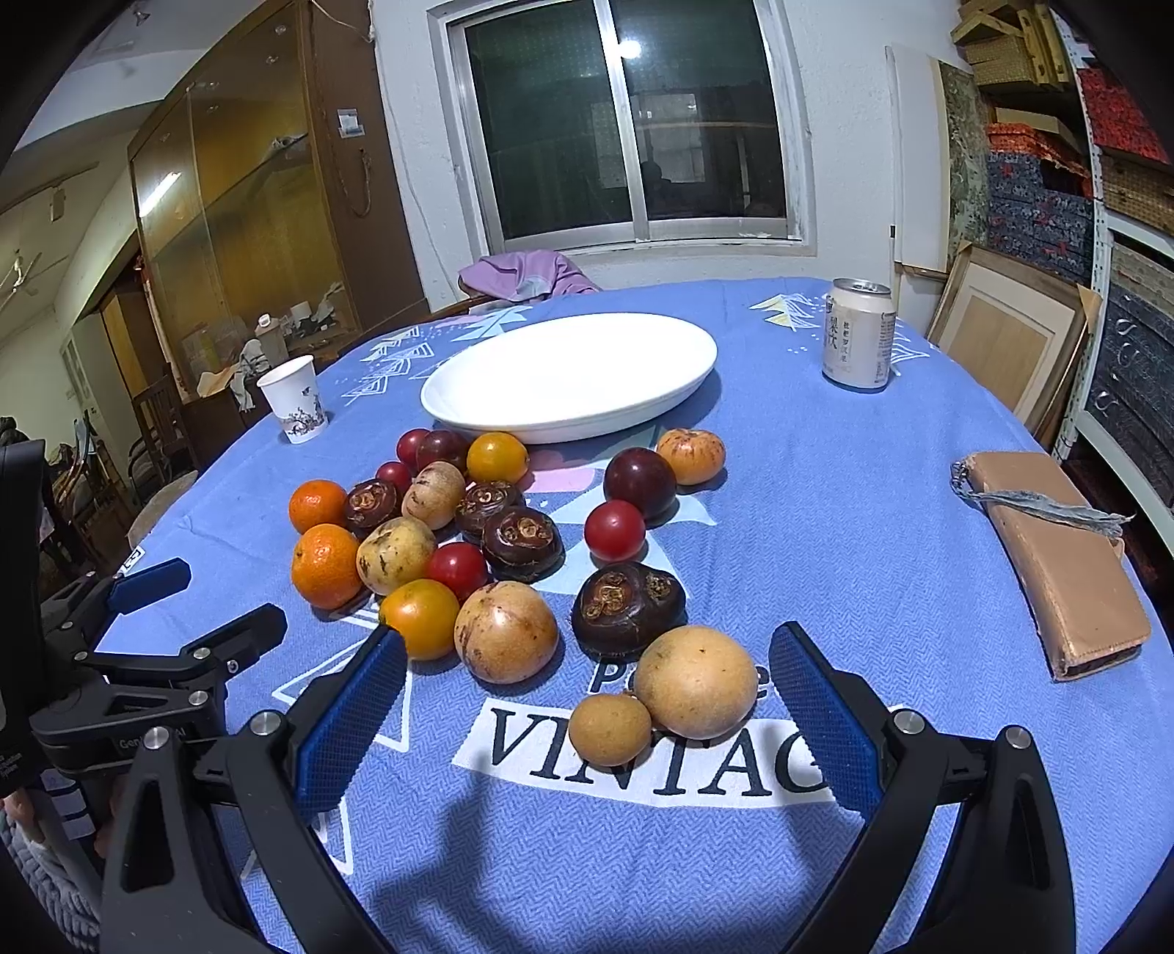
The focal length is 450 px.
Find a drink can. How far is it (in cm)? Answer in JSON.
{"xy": [857, 343], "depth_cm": 31.1}
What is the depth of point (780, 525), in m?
0.228
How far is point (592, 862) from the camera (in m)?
0.113
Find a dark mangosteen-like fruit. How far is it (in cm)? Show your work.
Location: (628, 609)
Opposite edges: (577, 640), (671, 575)
Size in the image = √((671 - 577)² + (640 - 575)²) = 114 px
Real size ≈ 4.7 cm
Distance from the camera = focal length × real size / size in the image = 450 × 4.7 / 114 = 18.6 cm
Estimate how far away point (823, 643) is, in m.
0.166
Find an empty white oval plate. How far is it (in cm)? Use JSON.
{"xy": [569, 378], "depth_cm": 41.0}
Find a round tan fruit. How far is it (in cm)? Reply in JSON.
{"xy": [695, 692], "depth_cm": 13.7}
